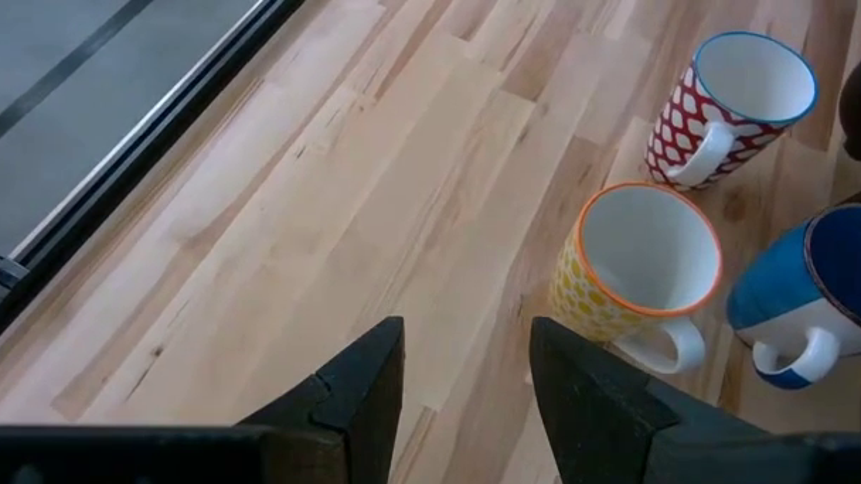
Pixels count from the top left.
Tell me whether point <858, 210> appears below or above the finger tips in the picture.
Above
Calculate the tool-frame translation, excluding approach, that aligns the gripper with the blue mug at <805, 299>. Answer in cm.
Right: 20.9 centimeters / down: 5.8 centimeters
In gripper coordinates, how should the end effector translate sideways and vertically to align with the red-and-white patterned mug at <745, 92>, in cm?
Right: 22.3 centimeters / up: 5.7 centimeters
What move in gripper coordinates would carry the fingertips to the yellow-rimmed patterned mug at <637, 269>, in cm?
Right: 14.0 centimeters / down: 6.6 centimeters / forward: 21.6 centimeters
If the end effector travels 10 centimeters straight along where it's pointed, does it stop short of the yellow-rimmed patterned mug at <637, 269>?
Yes
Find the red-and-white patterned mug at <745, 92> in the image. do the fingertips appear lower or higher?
Lower
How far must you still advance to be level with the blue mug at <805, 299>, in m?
0.147 meters
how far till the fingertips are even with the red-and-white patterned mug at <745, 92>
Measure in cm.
26.6 centimeters
